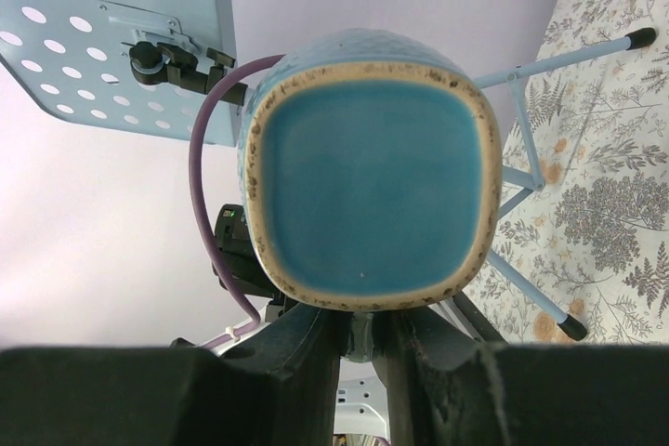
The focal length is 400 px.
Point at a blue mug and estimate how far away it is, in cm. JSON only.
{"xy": [370, 163], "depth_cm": 7.5}
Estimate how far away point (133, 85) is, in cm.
50.0
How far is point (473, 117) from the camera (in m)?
0.073
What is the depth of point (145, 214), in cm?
69.0
